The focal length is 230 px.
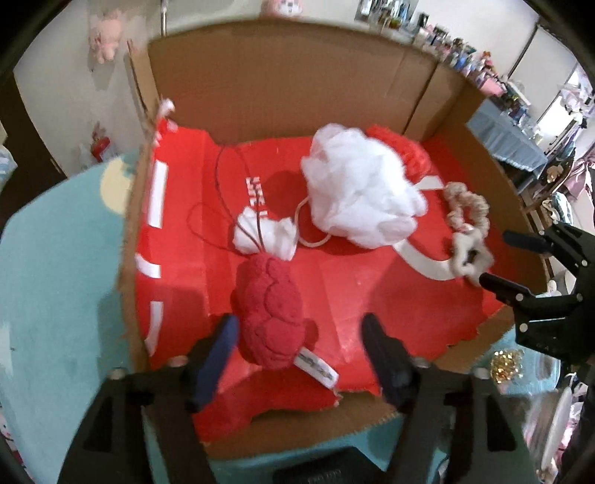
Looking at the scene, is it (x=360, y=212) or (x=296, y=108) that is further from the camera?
(x=296, y=108)

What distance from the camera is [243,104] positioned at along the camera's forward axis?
17.5cm

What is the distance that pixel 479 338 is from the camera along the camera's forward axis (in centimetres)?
14.8

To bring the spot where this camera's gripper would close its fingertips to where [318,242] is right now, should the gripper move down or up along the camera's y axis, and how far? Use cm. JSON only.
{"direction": "up", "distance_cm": 4.7}

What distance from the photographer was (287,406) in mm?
123

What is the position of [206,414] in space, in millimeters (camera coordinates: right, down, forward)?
(-56, 97, 108)

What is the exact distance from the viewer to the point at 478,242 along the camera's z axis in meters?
0.194

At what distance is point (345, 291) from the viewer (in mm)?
171

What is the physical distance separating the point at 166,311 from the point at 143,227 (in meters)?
0.054

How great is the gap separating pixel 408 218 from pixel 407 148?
8.1 centimetres

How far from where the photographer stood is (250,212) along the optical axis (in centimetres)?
16.6

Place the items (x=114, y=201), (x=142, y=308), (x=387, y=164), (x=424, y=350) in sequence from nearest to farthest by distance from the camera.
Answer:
(x=142, y=308) → (x=387, y=164) → (x=424, y=350) → (x=114, y=201)

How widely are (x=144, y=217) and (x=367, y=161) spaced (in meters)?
0.146

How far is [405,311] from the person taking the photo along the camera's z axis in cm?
17.2

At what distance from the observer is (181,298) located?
0.425ft

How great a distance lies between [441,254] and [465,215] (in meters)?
0.072

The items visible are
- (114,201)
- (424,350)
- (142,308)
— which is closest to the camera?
(142,308)

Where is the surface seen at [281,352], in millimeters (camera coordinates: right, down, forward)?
(-9, 53, 121)

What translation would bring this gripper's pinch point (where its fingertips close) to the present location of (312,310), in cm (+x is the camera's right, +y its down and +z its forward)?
(1.1, 0.4, 3.2)

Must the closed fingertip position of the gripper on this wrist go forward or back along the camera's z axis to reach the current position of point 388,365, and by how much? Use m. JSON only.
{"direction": "back", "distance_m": 0.054}

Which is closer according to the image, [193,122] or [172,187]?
[172,187]

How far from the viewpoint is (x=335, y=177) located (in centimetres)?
13.6

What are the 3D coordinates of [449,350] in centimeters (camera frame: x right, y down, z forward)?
(13.0, 7.9, 15.3)

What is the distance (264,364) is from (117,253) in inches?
6.39

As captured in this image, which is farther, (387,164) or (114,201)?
(114,201)

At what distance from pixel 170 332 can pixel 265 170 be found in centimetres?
16.5

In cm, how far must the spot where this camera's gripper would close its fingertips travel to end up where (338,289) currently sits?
5.2
